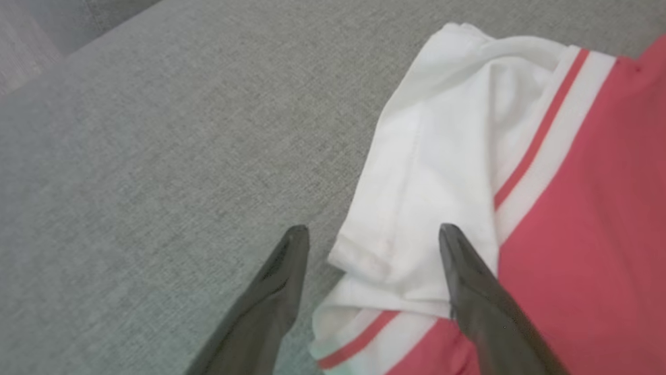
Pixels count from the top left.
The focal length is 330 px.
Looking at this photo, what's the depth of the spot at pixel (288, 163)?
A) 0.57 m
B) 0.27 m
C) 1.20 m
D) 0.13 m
D
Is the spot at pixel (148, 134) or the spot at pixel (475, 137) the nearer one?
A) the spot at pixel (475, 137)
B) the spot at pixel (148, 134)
A
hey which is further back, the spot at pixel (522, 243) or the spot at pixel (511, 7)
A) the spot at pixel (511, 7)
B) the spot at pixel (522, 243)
A
